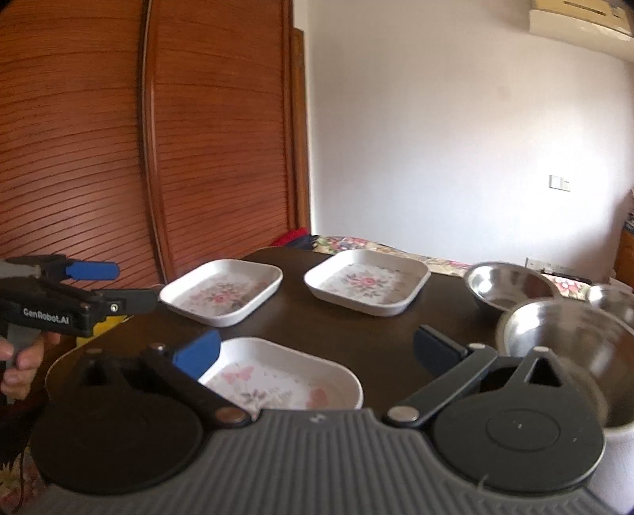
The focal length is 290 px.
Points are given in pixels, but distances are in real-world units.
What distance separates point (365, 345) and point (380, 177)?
2.256 m

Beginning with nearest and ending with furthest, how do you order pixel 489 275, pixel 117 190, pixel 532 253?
pixel 489 275, pixel 117 190, pixel 532 253

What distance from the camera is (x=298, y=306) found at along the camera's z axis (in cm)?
36.6

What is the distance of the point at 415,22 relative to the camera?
5.455ft

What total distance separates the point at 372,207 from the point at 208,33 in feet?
6.355

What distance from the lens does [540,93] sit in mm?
1388

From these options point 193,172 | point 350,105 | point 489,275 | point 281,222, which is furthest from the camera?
point 350,105

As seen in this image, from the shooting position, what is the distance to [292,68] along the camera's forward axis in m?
1.246

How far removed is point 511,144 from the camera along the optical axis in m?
1.679

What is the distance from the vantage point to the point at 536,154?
158.7 cm

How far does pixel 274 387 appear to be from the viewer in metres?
0.238

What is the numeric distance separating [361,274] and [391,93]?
85.62 inches

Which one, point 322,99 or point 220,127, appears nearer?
point 220,127

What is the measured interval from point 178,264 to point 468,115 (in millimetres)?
2134

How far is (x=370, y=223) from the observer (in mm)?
2534

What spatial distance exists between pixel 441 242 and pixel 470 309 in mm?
2086

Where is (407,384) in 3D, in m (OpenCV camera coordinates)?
(0.076, 0.107, 0.232)

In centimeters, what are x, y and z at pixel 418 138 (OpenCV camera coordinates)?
(76.5, -98.6, 205.7)

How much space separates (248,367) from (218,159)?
959mm

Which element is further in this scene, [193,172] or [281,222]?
[281,222]

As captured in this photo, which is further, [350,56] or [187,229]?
[350,56]

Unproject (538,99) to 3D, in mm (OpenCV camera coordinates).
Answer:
(1593, -1206, 1419)

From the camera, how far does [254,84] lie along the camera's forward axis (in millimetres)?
1086
